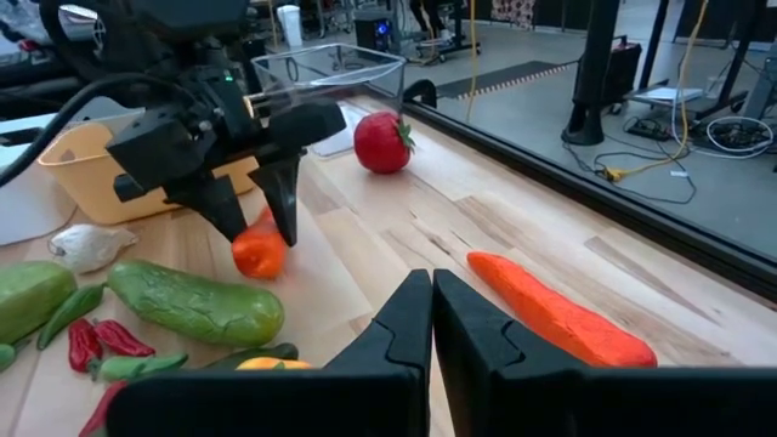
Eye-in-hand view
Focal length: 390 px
Q: Is 'go left' good advice for getting the gripper to the carrot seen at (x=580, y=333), judging by the camera view?
A: no
Q: If horizontal pixel positions are counted from the image's left edge, is the carrot's value larger or smaller than the gripper's?
A: larger
Q: Suppose the picture is rotated 180 degrees. Which side of the gripper would the green cucumber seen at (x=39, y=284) then be on, left or right?
A: right
